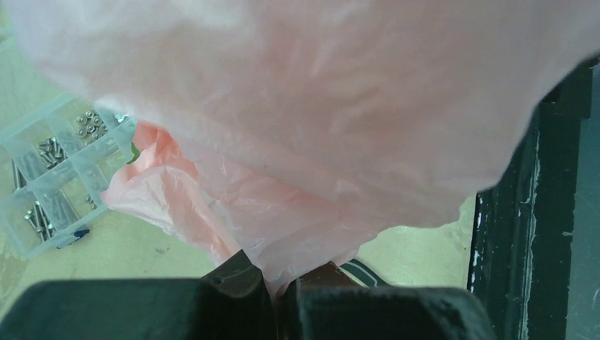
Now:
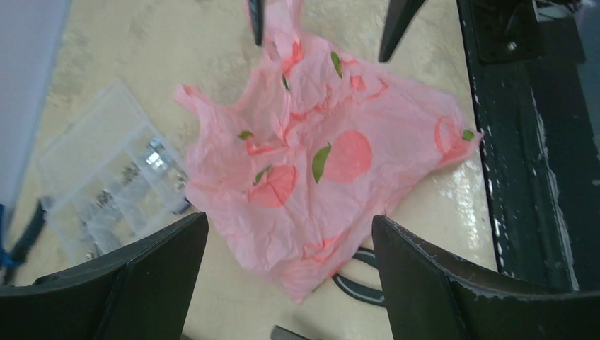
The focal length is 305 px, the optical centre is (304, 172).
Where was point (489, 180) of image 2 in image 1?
[480, 214]
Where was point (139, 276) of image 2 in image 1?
on the gripper
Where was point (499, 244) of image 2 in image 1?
[473, 274]
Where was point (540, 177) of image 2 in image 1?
[523, 219]
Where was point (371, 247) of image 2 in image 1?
[359, 258]
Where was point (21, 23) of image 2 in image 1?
out of view
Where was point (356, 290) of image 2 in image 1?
hidden
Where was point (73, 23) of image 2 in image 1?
out of view
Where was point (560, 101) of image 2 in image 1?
[559, 151]
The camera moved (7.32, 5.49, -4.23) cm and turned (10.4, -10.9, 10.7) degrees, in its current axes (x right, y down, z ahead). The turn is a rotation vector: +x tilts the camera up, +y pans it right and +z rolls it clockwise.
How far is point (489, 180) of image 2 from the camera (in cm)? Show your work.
In image 1: (480, 214)
Lens distortion: small
Without the rotation = (480, 214) rotated by (-10.4, 10.9, -10.7) degrees = (588, 237)
Disparity in x = 588 - 489 = 99 px
Pixels from centre = 588 - 304 = 284 px
Depth = (focal length * move right - pixels from centre * move ahead) / disparity = (305 * 7.32 - 284 * (-4.23)) / 99 = (2232.6 - (-1201.32)) / 99 = 3433.92 / 99 = 34.7 cm
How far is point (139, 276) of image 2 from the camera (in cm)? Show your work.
In image 1: it moves with the camera, so can't triangulate
Estimated depth: about 8.7 cm
